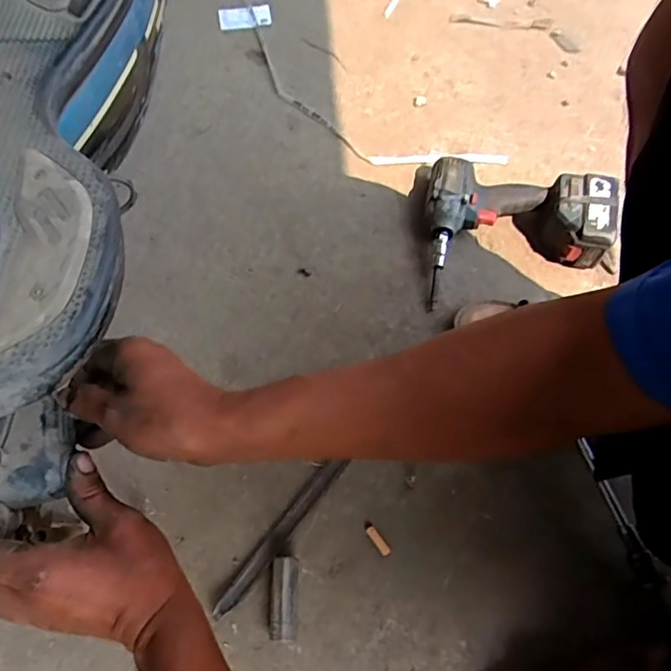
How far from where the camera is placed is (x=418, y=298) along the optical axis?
0.73 m

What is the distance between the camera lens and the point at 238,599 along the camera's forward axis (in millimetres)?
541

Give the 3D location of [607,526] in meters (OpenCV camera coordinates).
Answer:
(0.299, 0.213, 0.612)

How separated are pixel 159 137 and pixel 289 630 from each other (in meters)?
0.69

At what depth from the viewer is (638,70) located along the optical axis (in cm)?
36.1

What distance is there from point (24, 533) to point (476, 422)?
0.32m

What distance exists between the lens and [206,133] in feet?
2.76

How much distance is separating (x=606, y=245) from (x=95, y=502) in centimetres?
65.3

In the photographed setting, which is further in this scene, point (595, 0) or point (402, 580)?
point (595, 0)

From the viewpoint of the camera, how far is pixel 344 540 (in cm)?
58.9

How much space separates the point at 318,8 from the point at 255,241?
1.503 feet

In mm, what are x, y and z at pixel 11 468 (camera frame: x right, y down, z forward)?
(-216, 89, 347)

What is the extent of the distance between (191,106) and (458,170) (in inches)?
16.59

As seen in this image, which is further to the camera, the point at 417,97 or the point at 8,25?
the point at 417,97

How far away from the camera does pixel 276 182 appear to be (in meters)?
0.81

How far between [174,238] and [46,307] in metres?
0.47

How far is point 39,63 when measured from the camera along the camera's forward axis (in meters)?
0.42

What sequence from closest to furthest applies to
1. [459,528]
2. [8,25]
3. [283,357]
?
[8,25], [459,528], [283,357]

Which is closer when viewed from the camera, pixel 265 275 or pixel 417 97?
pixel 265 275

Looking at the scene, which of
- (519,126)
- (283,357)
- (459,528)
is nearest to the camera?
(459,528)

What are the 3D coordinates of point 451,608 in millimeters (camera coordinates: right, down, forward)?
(121, 287, 567)

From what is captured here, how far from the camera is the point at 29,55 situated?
42.5 centimetres

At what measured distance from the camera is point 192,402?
0.34 meters
